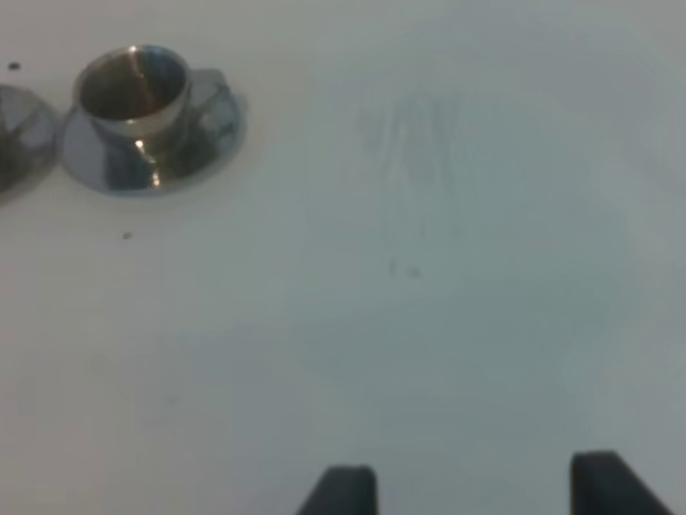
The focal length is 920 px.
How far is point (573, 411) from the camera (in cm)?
38.3
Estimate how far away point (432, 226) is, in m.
0.450
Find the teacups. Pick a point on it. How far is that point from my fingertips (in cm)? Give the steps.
Where the fingertips would meet: pixel (461, 506), depth ~ 12.0 cm
Teacups: pixel (147, 108), depth ~ 48.9 cm
Forward = object depth - fingertip depth = 48.9 - 12.0 = 36.9 cm
Right of the fingertips ~ -15.1 cm
Down from the fingertips ~ -11.6 cm
Straight-line distance = sqrt(forward**2 + right**2 + down**2) = sqrt(36.9**2 + (-15.1)**2 + (-11.6)**2) = 41.5 cm
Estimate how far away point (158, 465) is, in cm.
37.7
